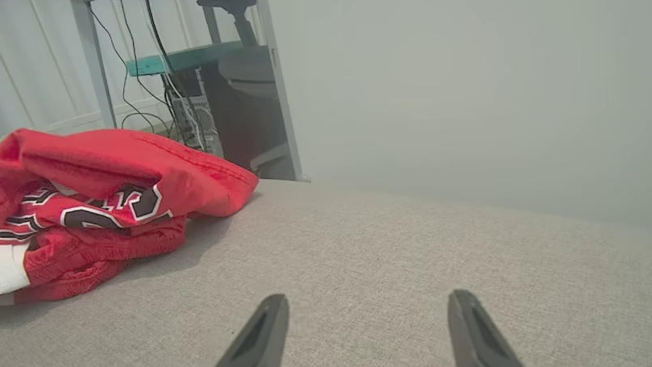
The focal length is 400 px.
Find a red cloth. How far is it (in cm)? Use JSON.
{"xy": [142, 181], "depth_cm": 32.3}
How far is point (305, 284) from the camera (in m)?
0.30
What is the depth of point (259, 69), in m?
1.02
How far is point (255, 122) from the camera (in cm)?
121.2
